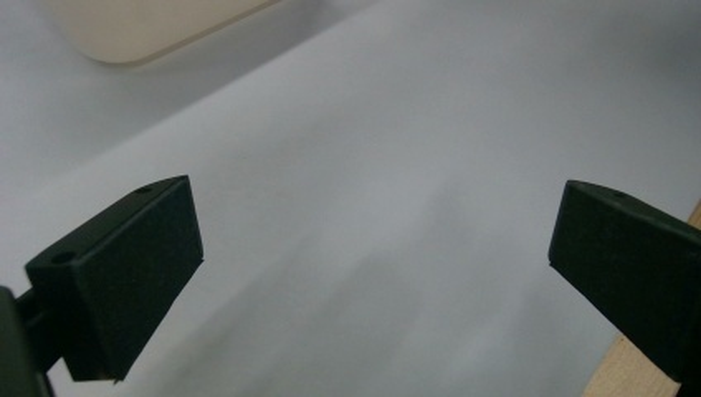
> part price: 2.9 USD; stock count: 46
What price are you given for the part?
2.9 USD
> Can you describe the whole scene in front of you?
Two dark, blocky gripper jaws reach in from the left and right over a smooth, pale grey surface with soft shadows. The rounded corner of a cream-coloured object shows at the top left, and a strip of something light brown that looks like wood runs along the lower right edge. Nothing is between the jaws.
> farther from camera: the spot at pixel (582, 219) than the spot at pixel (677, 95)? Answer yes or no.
no
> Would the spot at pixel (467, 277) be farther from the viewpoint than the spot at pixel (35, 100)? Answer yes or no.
no
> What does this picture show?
It shows two dark gripper jaws held apart over a plain pale grey surface, with a cream-coloured object partly in view at the top left.
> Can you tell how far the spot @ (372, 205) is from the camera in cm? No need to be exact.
15 centimeters
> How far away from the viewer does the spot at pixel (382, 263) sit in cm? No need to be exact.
13 centimeters
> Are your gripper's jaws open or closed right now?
My gripper is open, with a wide gap between its two dark jaws.
